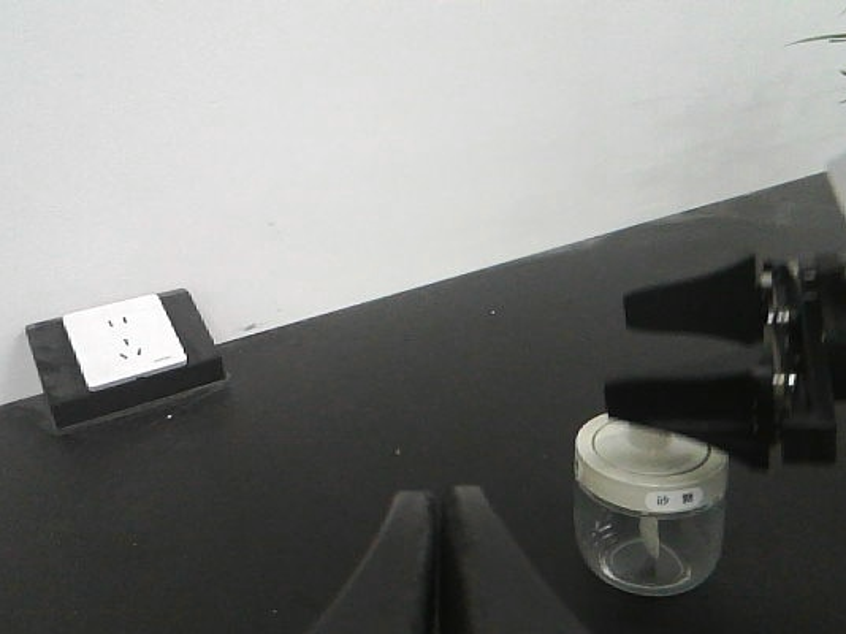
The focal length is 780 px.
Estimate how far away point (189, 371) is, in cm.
70.6
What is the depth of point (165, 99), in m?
0.708
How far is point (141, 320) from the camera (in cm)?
72.1
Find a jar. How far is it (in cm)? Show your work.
Pixel: (650, 487)
Opposite edges: (575, 501), (723, 511)
Apparent size = √((723 - 575)² + (511 - 501)²) = 148 px
Physical size ≈ 7.5 cm
Distance from the camera = focal length · physical size / apparent size = 780 · 7.5 / 148 = 39.5 cm
